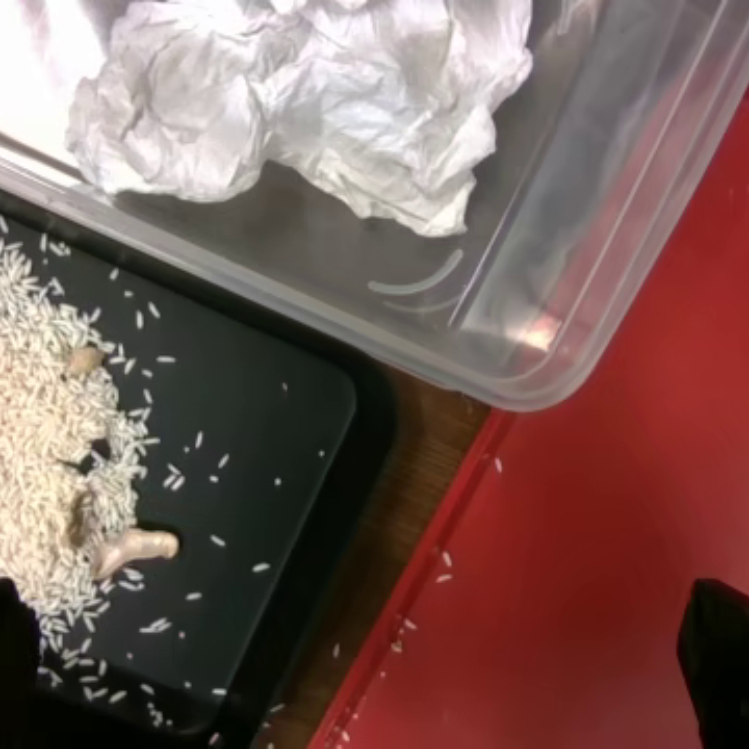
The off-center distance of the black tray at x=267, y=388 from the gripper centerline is 35 mm to the left.
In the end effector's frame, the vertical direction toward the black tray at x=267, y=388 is down.
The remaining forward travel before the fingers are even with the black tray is 162 mm.
